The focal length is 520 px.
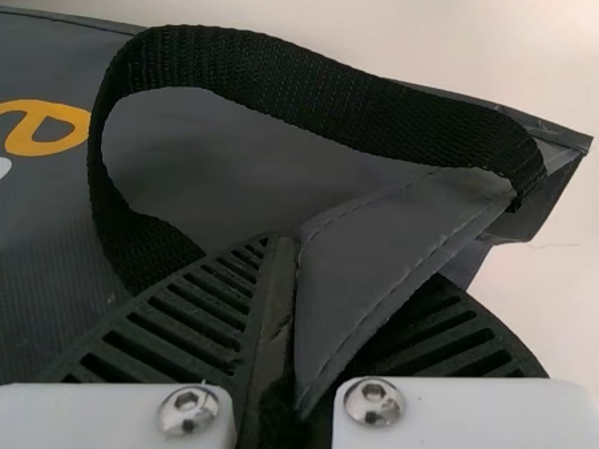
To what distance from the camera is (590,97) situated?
1.368 ft

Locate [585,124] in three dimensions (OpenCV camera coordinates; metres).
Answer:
(0.240, -0.084, 0.411)

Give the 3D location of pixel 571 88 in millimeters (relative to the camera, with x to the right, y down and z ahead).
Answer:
(232, -116, 416)

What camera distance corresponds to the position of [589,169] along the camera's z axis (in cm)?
40.4

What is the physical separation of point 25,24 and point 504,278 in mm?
373

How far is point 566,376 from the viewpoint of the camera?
0.372m

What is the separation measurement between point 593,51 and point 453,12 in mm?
134

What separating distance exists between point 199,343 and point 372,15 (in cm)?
36.6

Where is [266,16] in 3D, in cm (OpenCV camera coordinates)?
(-2.4, -15.4, 38.2)

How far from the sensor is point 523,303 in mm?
375

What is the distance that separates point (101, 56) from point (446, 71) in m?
0.250

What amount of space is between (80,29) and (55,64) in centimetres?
3.9

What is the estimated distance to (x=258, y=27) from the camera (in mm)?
380

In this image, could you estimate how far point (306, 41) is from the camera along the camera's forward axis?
0.384 meters

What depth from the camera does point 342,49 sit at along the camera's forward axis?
38.7 centimetres

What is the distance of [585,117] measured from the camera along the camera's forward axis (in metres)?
0.413

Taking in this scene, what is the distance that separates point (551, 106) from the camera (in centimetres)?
40.9
